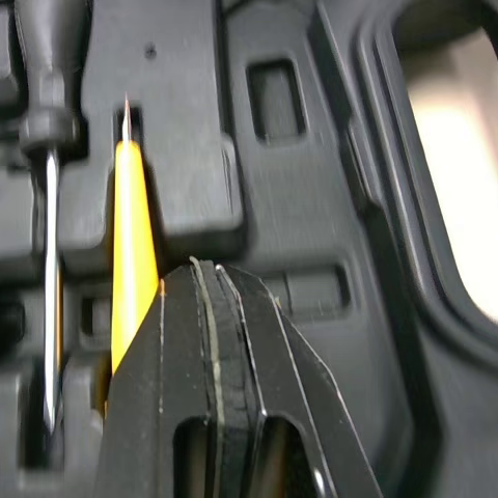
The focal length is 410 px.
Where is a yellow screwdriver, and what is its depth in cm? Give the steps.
Location: (133, 239)
Edges: (113, 236), (153, 237)
Apparent span = √((153 - 113)² + (237 - 236)²) = 40 px
Real span ≈ 1.0 cm
Depth = focal length × real span / apparent span = 410 × 1.0 / 40 = 10.2 cm
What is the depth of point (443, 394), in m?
0.080
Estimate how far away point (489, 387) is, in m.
0.078
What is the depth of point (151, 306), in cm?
7.6
